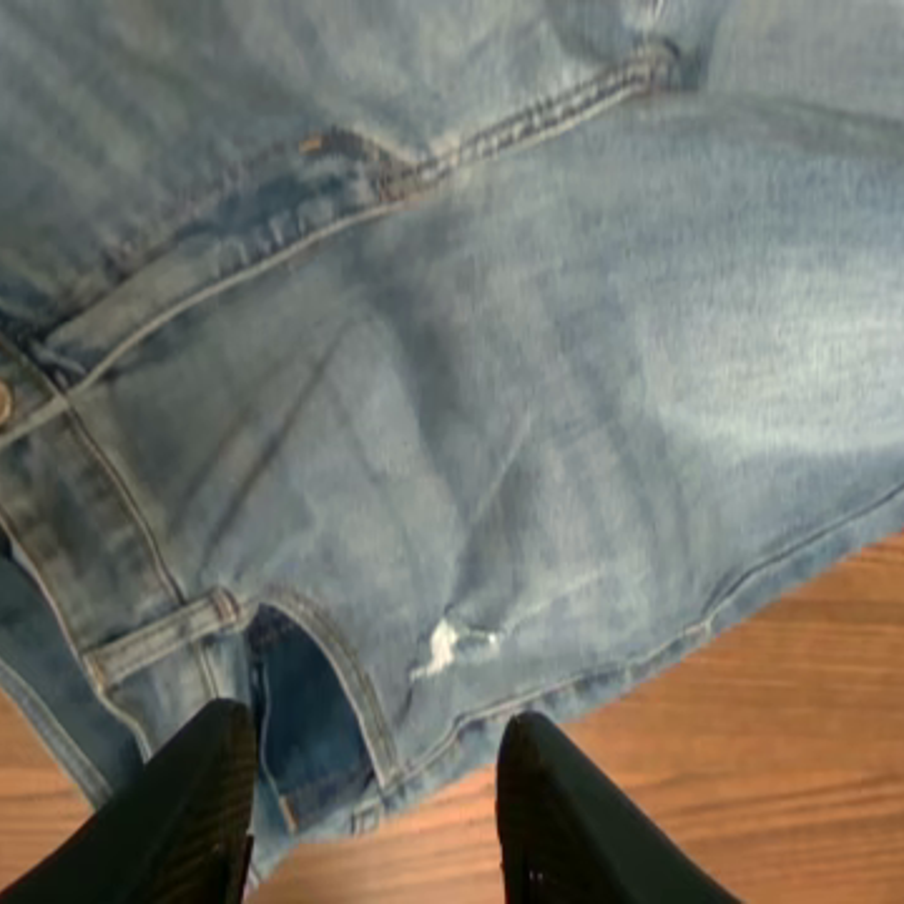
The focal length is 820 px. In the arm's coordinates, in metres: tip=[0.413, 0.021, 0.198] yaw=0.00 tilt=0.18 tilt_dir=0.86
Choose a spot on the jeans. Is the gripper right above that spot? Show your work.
Jeans: at (337, 350)
Where the gripper would land: (313, 371)
Error right in the picture ≈ 0.008 m
Error up in the picture ≈ 0.007 m
Picture right, in the arm's axes = (cos(yaw), sin(yaw)) = (cos(0.00), sin(0.00)) = (1.000, 0.000)
Picture up, in the arm's axes = (-sin(yaw), cos(yaw)) = (0.000, 1.000)
Move = error right · picture right + error up · picture up = 0.008 · (1.000, 0.000) + 0.007 · (0.000, 1.000) = (0.008, 0.007) m
Goal = tip + move = (0.413, 0.021) + (0.008, 0.007) = (0.421, 0.028) m
Length of the move = √(0.008² + 0.007²) = 0.011 m
Lined up (within 0.02 m)? 0.011 < 0.02, so yes
